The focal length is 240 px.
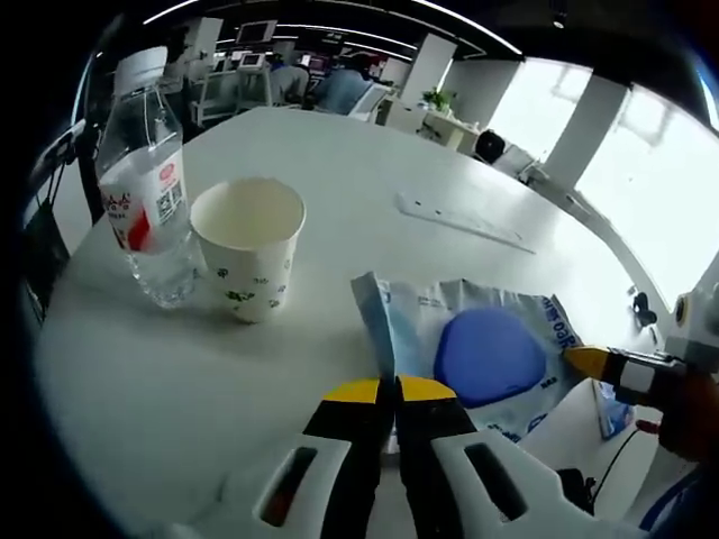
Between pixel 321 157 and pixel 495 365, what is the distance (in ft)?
1.324

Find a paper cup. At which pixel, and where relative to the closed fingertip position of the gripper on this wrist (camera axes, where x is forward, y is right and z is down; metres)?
(249, 249), offset (-0.028, -0.058, -0.063)

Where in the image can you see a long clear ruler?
(462, 221)

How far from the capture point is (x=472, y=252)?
31.1 centimetres

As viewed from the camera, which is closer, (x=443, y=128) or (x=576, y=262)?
(x=576, y=262)

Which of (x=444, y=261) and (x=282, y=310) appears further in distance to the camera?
(x=444, y=261)

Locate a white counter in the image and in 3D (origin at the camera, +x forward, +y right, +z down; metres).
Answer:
(337, 168), at (0.359, -0.073, -0.177)

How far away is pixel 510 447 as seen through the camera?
1.96 inches

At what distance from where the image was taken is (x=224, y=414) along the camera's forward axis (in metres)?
0.103

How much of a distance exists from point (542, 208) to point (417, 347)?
35.20 inches

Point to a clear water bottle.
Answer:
(146, 192)

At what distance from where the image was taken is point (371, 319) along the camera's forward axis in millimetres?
133

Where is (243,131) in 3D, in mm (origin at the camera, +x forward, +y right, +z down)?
(393, -311, -324)

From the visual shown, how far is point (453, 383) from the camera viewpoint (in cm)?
12.7

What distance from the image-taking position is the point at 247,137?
14.74 inches

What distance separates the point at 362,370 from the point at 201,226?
0.140 metres

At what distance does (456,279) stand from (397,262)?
72 mm

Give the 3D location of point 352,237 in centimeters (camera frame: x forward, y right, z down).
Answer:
(25.0, -3.2, -4.1)

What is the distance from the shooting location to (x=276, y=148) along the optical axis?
0.361 m

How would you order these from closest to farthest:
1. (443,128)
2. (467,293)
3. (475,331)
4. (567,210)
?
(475,331) < (467,293) < (567,210) < (443,128)

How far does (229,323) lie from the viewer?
145 millimetres
